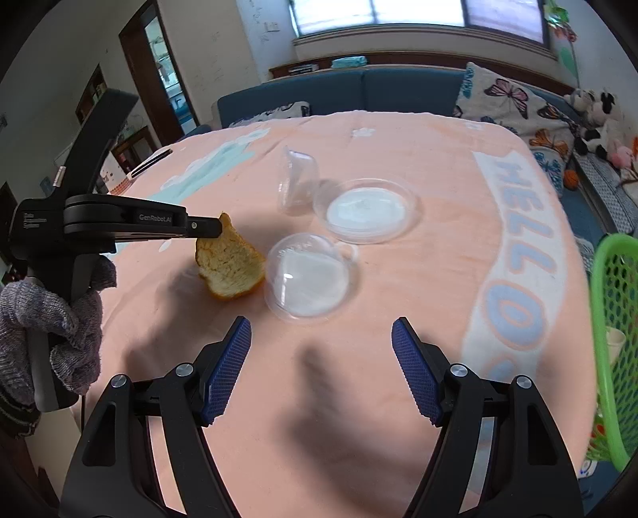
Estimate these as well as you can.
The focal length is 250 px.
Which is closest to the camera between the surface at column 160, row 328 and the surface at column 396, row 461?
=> surface at column 396, row 461
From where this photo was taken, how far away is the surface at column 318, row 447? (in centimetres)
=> 10.6
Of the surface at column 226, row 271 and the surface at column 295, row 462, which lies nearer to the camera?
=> surface at column 295, row 462
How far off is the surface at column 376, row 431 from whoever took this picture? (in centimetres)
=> 10.7
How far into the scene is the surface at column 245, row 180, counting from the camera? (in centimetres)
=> 32.8
